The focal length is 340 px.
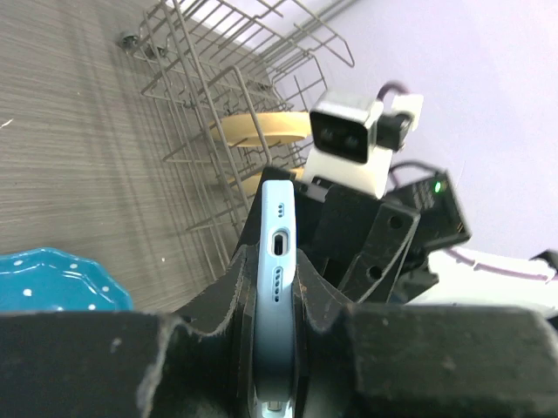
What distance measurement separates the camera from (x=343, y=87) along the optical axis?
35.49 inches

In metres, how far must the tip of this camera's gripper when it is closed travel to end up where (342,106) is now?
0.112

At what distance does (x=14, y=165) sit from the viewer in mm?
364

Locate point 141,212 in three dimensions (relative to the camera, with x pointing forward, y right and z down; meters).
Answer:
(0.475, -0.192, 0.002)

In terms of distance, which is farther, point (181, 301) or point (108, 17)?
point (108, 17)

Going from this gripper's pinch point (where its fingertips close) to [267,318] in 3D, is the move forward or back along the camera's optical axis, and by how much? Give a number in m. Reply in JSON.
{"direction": "back", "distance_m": 0.052}

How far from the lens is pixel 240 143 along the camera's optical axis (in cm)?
55.0

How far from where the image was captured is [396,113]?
0.213 m

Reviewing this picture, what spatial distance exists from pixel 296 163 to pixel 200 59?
355 millimetres

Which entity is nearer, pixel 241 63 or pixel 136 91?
pixel 136 91

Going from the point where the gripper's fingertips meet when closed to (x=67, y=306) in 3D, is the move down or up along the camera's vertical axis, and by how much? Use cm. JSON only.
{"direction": "down", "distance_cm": 8.1}

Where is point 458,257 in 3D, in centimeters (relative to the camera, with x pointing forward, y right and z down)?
(37.0, 19.4, 5.1)

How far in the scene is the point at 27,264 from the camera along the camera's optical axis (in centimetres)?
32.9

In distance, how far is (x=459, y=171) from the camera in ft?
2.554

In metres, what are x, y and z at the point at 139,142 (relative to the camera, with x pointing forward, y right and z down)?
(0.513, -0.212, -0.103)

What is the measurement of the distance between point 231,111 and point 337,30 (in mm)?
403

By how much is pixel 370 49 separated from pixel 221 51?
0.373 metres

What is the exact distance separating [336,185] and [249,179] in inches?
10.50

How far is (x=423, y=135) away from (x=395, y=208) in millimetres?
691

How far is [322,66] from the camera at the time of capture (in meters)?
0.929

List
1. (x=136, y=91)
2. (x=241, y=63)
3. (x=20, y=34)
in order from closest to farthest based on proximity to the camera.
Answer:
(x=20, y=34) → (x=136, y=91) → (x=241, y=63)

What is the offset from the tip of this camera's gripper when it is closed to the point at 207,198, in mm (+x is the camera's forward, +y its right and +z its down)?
(420, -116, -39)

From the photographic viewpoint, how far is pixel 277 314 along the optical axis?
9.8 centimetres

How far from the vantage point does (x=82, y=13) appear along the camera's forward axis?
1.668 feet

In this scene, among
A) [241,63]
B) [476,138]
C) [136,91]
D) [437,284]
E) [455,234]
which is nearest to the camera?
[455,234]

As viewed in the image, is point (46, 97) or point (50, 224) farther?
point (46, 97)

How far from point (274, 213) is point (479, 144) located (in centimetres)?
79.0
